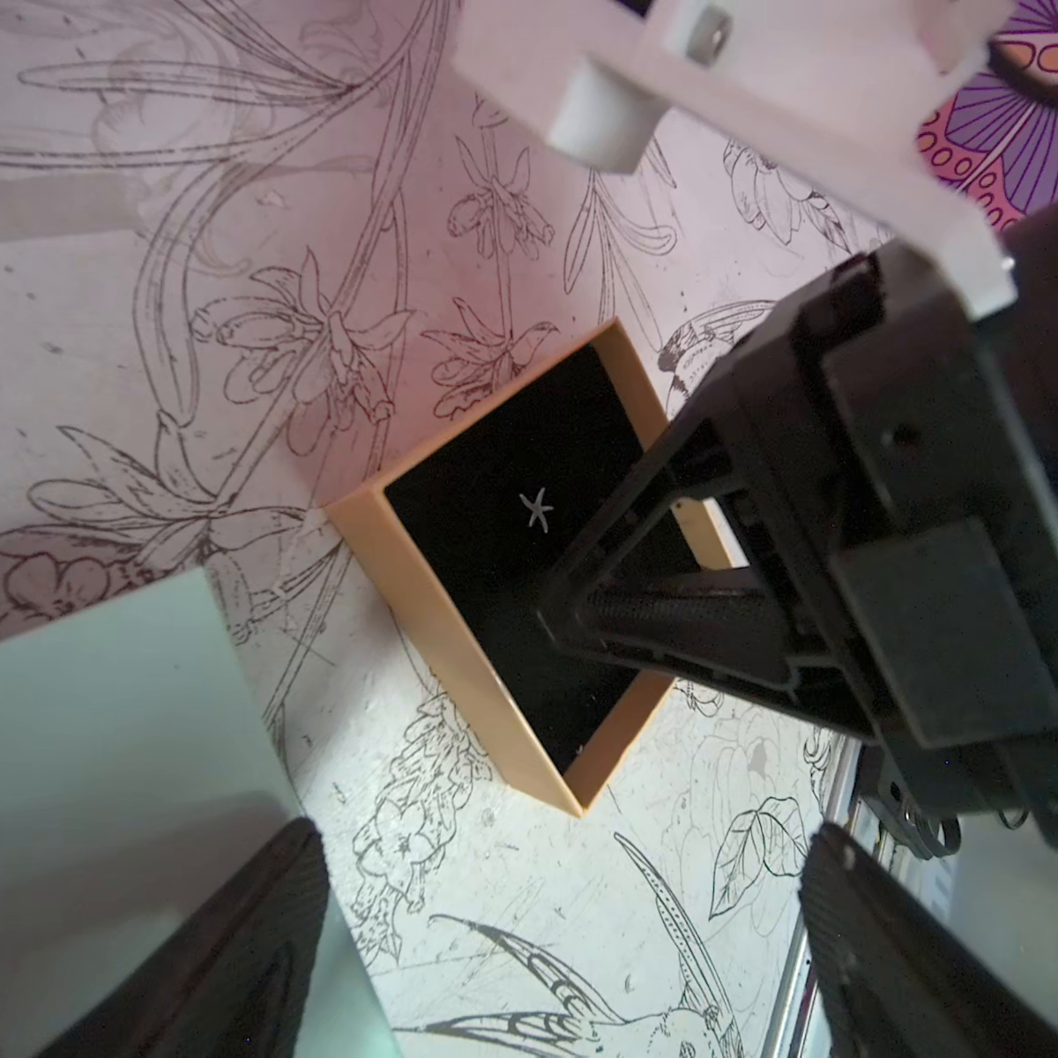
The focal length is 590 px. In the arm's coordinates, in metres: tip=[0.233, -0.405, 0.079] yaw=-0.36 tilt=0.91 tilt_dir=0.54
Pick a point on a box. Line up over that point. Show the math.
Box: at (458, 526)
Where the gripper would land: (397, 783)
Gap right in the image ≈ 0.003 m
Gap up in the image ≈ 0.058 m
Image right, in the arm's axes = (cos(yaw), sin(yaw)) = (cos(-0.36), sin(-0.36)) = (0.936, -0.352)
Image up, in the arm's axes = (-sin(yaw), cos(yaw)) = (0.352, 0.936)
Move = gap right · image right + gap up · image up = 0.003 · (0.936, -0.352) + 0.058 · (0.352, 0.936) = (0.023, 0.053) m
New position = tip + move = (0.233, -0.405) + (0.023, 0.053) = (0.256, -0.352) m
Distance to move = √(0.023² + 0.053²) = 0.058 m
Already lined up (within 0.02 m)? 0.058 ≥ 0.02, so no
